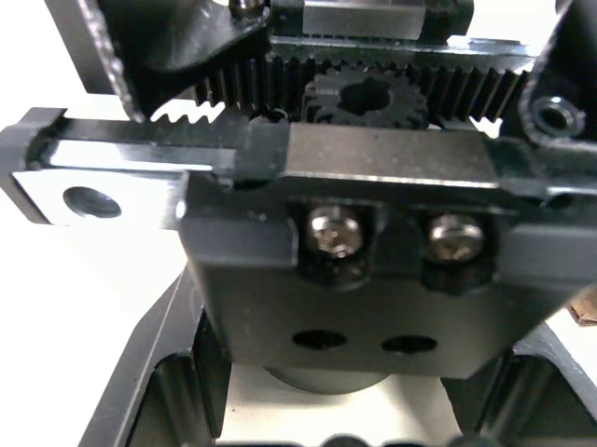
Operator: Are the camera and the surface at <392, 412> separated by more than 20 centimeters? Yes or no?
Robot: No
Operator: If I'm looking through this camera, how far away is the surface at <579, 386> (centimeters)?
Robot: 5.9 centimeters
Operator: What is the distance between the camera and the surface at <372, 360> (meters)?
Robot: 0.066 meters
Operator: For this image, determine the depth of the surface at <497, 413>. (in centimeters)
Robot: 7.0 centimeters
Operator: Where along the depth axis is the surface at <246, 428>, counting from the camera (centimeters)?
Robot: 7.5 centimeters
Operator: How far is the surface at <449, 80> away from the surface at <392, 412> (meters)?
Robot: 0.069 meters
